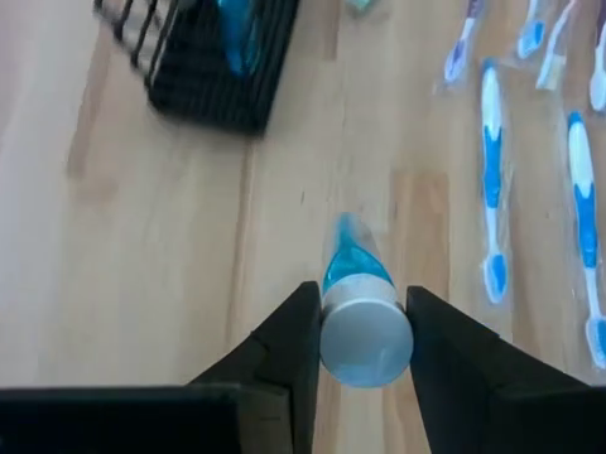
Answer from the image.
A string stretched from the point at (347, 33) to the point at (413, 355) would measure 31.6 centimetres.
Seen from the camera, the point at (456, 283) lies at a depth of 28.3 centimetres.
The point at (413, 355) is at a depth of 9.1 centimetres.
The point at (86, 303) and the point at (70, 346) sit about 2.7 centimetres from each other.
